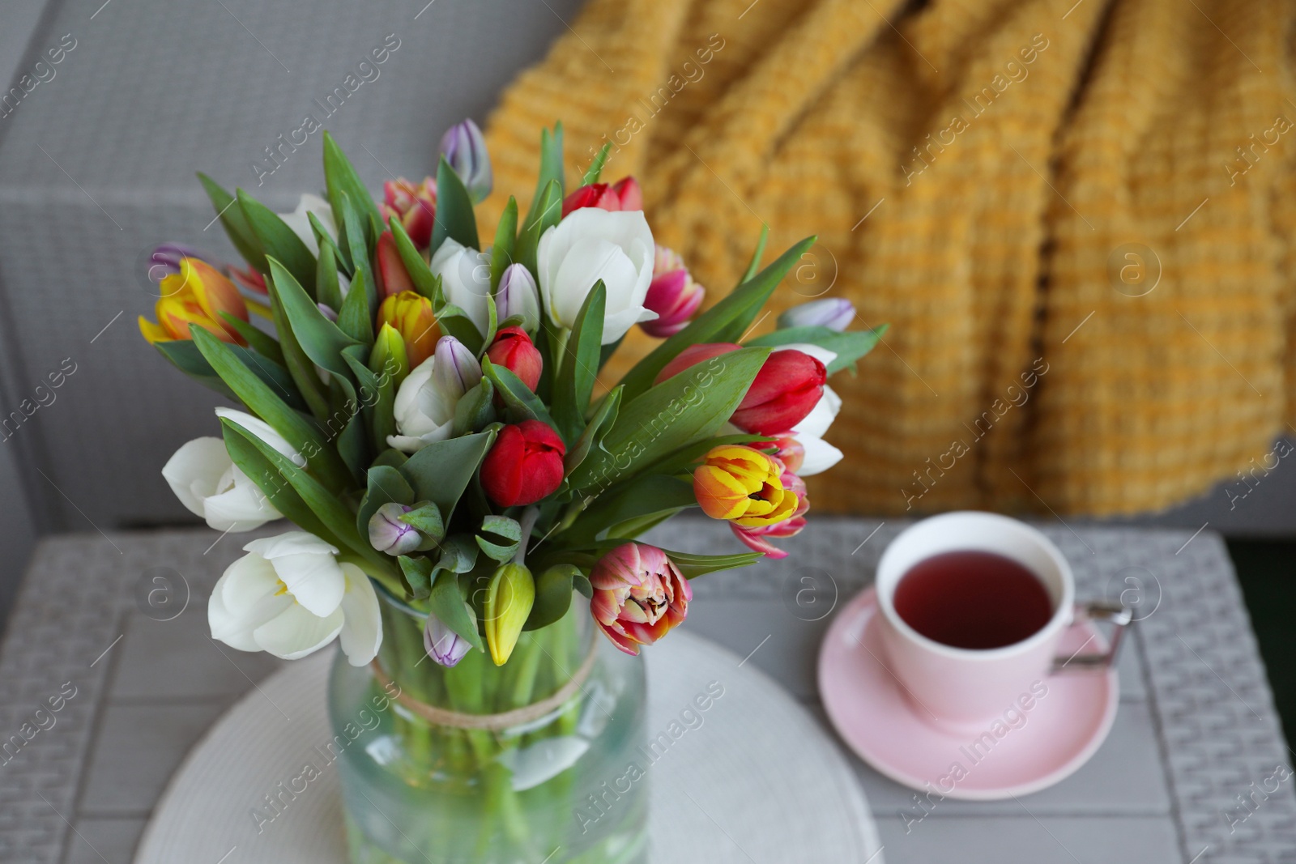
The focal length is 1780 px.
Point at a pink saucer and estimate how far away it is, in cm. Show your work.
Position in the image: (969, 751)
Edge pixels: (820, 692), (1099, 744)
Size in pixels = √((1099 − 820)² + (744 − 692)²) = 284 px
True size ≈ 16.0 cm
Depth = focal length × true size / size in pixels = 1780 × 16.0 / 284 = 100.3 cm
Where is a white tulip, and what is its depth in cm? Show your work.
Position in the image: (296, 602)
Edge pixels: (213, 589), (379, 615)
Size in pixels = √((379 − 213)² + (615 − 589)²) = 168 px
True size ≈ 7.0 cm
Depth = focal length × true size / size in pixels = 1780 × 7.0 / 168 = 74.2 cm
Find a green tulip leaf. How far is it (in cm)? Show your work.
Position in the image: (717, 320)
Edge pixels: (626, 390), (813, 242)
Size in pixels = √((813 − 626)² + (390 − 242)²) = 238 px
True size ≈ 10.6 cm
Depth = focal length × true size / size in pixels = 1780 × 10.6 / 238 = 79.3 cm
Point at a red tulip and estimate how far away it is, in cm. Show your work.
Position in the image: (638, 596)
Edge pixels: (635, 653), (639, 543)
Size in pixels = √((639 − 635)² + (653 − 543)²) = 110 px
True size ≈ 4.4 cm
Depth = focal length × true size / size in pixels = 1780 × 4.4 / 110 = 71.2 cm
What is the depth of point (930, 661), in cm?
94.8
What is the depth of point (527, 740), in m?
0.834
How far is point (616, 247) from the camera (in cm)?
71.9
